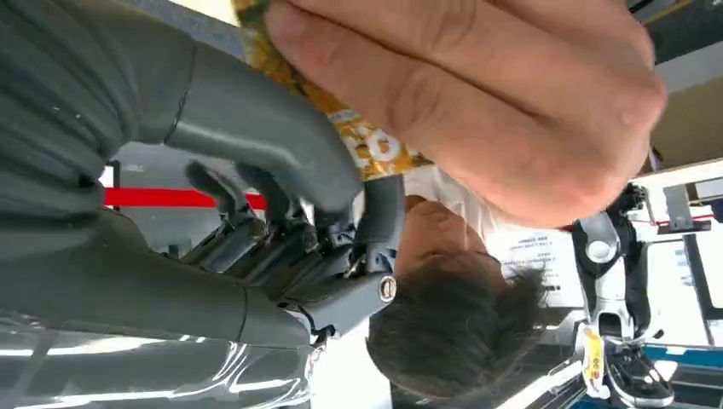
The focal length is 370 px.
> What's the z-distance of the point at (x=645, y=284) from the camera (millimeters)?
1391 millimeters
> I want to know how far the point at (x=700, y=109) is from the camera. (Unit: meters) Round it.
1.89 meters
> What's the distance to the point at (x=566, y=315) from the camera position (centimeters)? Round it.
552 centimeters
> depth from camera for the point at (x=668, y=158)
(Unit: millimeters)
1842 millimeters
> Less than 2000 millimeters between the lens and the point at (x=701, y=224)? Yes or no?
no
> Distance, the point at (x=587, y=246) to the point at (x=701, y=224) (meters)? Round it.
3.70 meters
